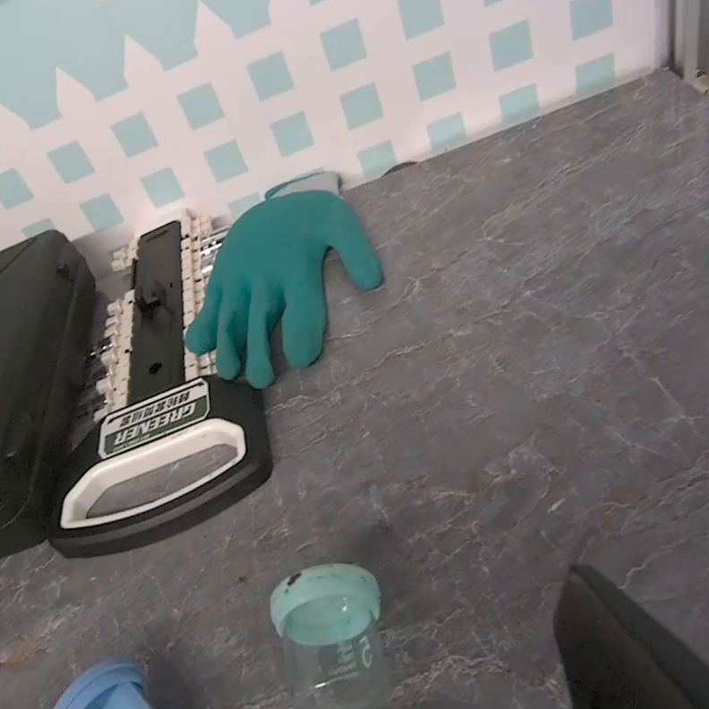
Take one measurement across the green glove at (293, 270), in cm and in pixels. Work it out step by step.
True span: about 14.2 cm
Endpoints: (217, 360), (349, 205)
Span in the image = sqrt((349 - 217)^2 + (360 - 205)^2) = 204 px
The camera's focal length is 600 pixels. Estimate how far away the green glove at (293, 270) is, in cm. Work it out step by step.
Depth = focal length * true span / span in the image = 600 * 14.2 / 204 = 41.8 cm
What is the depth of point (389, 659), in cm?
23.7
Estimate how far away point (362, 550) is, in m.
0.273
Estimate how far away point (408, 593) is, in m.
0.253
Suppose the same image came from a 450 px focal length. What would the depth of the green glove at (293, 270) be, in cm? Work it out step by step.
Depth = focal length * true span / span in the image = 450 * 14.2 / 204 = 31.3 cm
